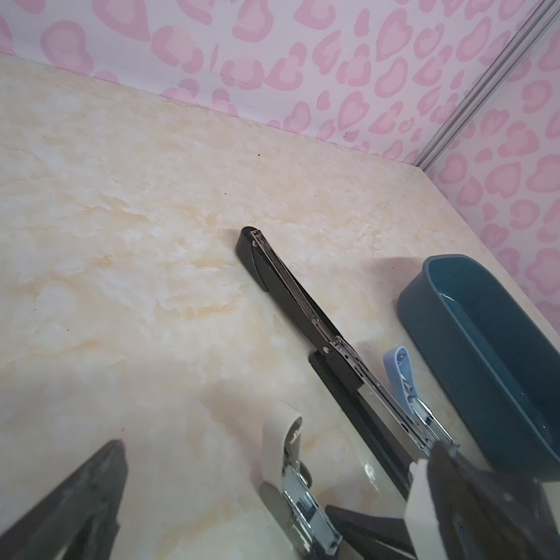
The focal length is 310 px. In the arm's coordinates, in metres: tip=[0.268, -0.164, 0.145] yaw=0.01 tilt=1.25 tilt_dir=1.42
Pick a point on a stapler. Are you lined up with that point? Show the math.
Stapler: at (281, 437)
Going straight down, the gripper lands at: (172, 525)
Error right in the image ≈ 0.042 m
Error up in the image ≈ 0.034 m
Image right, in the arm's axes = (cos(yaw), sin(yaw)) = (cos(0.01), sin(0.01)) = (1.000, 0.010)
Image up, in the arm's axes = (-sin(yaw), cos(yaw)) = (-0.010, 1.000)
Move = error right × image right + error up × image up = 0.042 × (1.000, 0.010) + 0.034 × (-0.010, 1.000) = (0.042, 0.034) m
Target = tip + move = (0.268, -0.164) + (0.042, 0.034) = (0.310, -0.130) m
Distance to move = √(0.042² + 0.034²) = 0.054 m
Lined up (within 0.02 m)? 0.054 ≥ 0.02, so no
